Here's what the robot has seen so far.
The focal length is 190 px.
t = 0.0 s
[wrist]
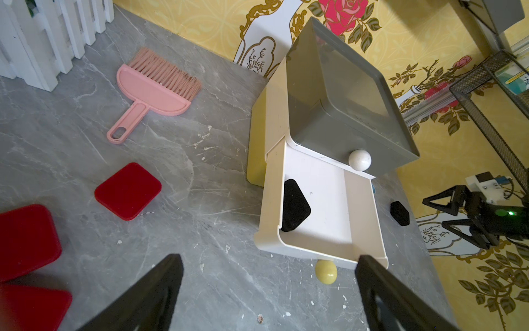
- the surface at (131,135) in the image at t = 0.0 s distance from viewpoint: 29.3cm
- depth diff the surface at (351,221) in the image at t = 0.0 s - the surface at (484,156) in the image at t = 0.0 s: -24.1cm
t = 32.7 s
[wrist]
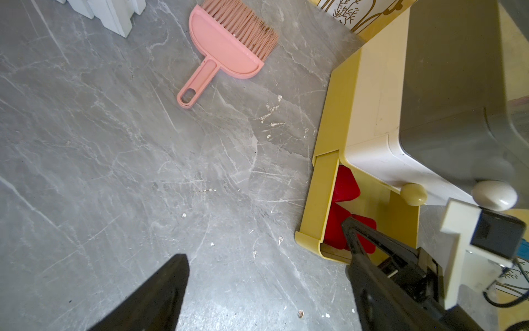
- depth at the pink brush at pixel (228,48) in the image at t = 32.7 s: 28.0cm
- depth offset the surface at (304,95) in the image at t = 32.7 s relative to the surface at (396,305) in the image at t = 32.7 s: 27.3cm
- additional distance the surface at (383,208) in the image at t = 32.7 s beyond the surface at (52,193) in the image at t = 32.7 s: 18.0cm
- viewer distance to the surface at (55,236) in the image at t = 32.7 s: 18.3cm
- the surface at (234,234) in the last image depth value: 25.2cm
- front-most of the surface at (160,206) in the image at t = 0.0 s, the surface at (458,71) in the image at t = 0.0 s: the surface at (160,206) in the image at t = 0.0 s
